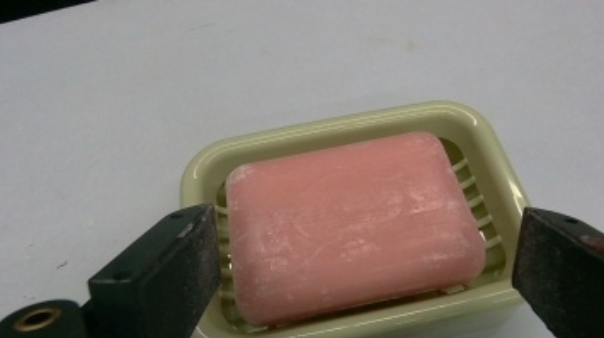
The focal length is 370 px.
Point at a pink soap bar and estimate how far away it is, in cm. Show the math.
Location: (353, 231)
Edge pixels: (232, 250), (464, 203)
Size in the image = √((464 − 232)² + (250 − 203)²) = 237 px
Physical size ≈ 7.3 cm
Distance = focal length × physical size / size in the image = 370 × 7.3 / 237 = 11.4 cm
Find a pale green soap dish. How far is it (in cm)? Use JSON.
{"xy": [456, 309], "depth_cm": 11.2}
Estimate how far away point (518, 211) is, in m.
0.124
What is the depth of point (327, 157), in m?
0.125
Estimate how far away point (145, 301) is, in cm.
6.4
